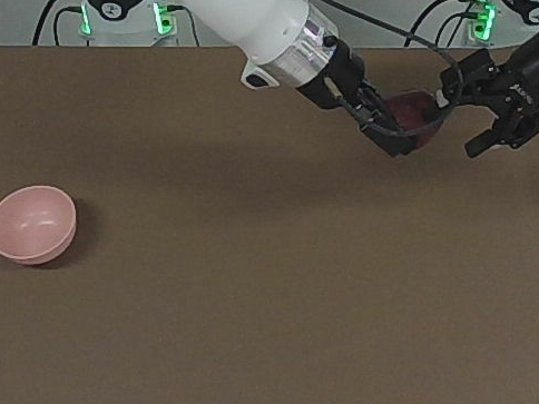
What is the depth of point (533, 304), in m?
0.948
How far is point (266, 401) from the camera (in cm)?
86.4
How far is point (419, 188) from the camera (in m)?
1.065
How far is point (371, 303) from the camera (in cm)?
94.5
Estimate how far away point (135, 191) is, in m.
1.048
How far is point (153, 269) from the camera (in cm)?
97.1
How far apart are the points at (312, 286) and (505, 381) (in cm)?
28.3
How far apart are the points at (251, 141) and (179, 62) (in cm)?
22.4
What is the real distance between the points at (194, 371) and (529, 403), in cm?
42.9
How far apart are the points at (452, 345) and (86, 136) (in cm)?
65.5
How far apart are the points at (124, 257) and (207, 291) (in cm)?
13.4
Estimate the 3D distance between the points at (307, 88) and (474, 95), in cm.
18.2
